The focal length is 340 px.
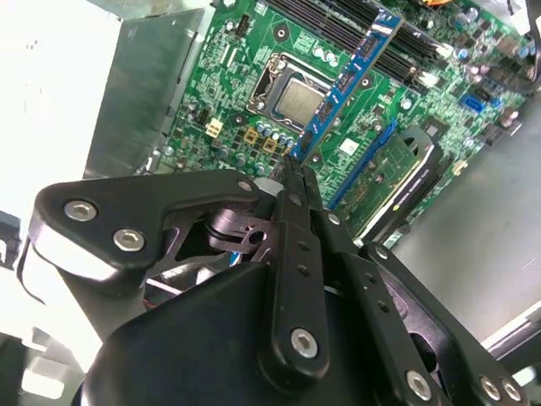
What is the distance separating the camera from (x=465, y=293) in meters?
0.240

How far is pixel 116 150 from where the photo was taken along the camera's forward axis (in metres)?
0.195

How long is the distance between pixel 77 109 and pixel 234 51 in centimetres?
15.0

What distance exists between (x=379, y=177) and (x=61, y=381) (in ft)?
0.997

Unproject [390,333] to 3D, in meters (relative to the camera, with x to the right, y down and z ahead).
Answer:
(0.028, 0.030, 0.079)

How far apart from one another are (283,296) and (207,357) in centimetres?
2.1

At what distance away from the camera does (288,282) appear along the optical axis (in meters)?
0.081

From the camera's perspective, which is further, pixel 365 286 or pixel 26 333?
pixel 26 333

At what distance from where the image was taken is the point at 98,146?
0.525 feet

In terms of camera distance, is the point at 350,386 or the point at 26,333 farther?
the point at 26,333

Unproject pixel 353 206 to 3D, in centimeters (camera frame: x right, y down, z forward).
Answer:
(6.8, 0.3, 27.9)

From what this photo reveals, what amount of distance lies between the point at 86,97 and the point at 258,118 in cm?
16.3

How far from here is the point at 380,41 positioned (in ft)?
0.539

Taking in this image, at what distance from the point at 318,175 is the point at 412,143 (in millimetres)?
90

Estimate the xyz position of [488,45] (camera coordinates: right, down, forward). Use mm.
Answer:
(160, -116, 247)

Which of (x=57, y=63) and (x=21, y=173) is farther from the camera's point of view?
(x=21, y=173)

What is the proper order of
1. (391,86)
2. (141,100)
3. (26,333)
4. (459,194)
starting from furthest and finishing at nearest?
(26,333), (459,194), (391,86), (141,100)

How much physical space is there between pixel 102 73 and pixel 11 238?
10.4cm

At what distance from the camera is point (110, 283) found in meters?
0.070

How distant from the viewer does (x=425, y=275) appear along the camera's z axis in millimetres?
290

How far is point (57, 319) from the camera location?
7.7cm

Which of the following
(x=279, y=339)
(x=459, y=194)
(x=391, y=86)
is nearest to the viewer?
(x=279, y=339)

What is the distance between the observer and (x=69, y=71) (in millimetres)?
132
